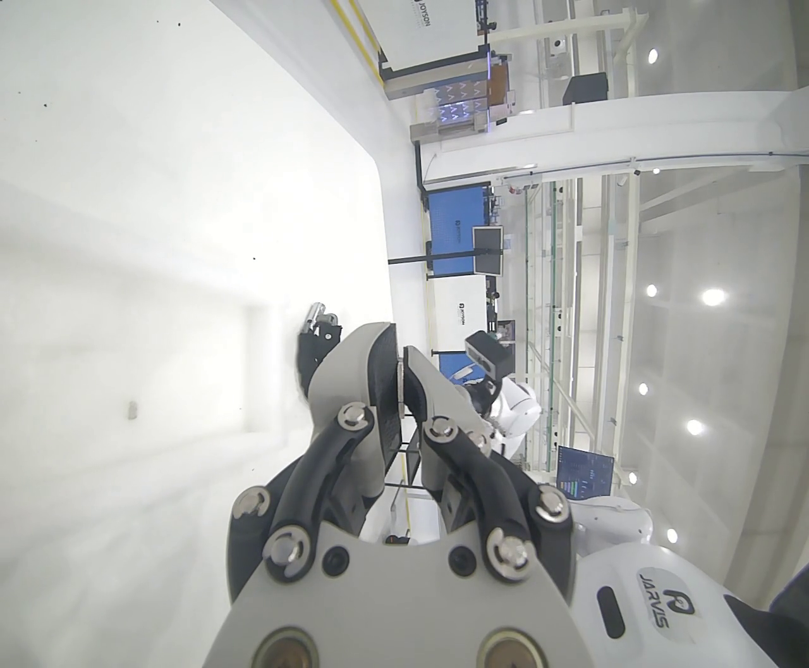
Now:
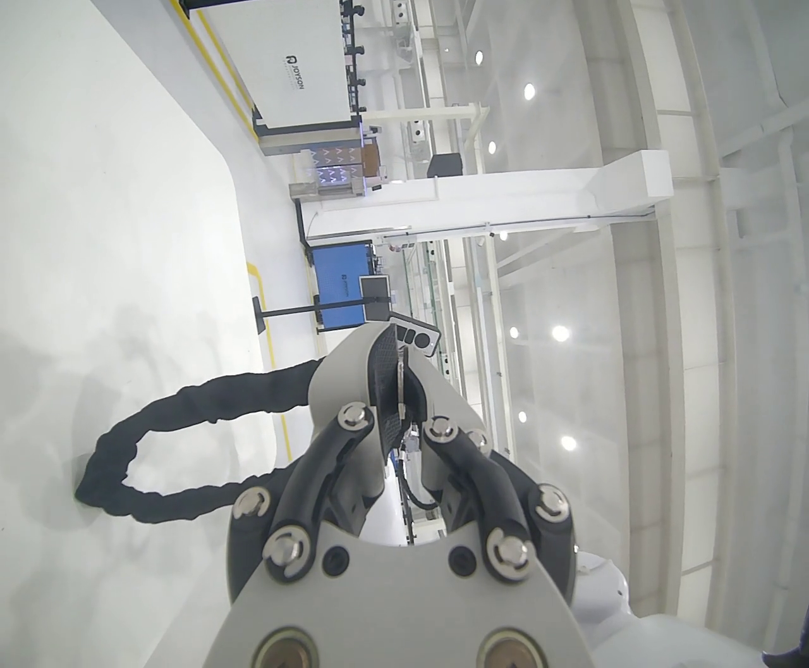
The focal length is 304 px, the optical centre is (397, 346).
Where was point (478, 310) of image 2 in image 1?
[607, 262]
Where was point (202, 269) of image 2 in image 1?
[361, 254]
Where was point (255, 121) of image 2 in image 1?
[381, 65]
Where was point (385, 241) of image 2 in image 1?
[505, 182]
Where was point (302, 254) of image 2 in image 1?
[418, 199]
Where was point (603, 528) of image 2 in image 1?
[711, 519]
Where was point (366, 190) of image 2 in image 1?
[490, 125]
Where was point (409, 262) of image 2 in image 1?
[531, 201]
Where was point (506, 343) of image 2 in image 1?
[636, 303]
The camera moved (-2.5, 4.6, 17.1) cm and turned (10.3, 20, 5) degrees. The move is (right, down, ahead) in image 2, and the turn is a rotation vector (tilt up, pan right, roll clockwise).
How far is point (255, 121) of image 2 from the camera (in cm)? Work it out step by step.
Same point in image 1: (381, 65)
Lens distortion: too large to triangulate
Depth by eye ≈ 306.1 cm
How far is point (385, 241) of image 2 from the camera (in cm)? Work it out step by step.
Same point in image 1: (505, 182)
Lens distortion: small
Without the rotation = (505, 182) rotated by (-10.3, -20, -5) degrees = (380, 250)
Disparity in y = 250 − 241 = 9 px, too small to triangulate
Depth by eye ≈ 447.0 cm
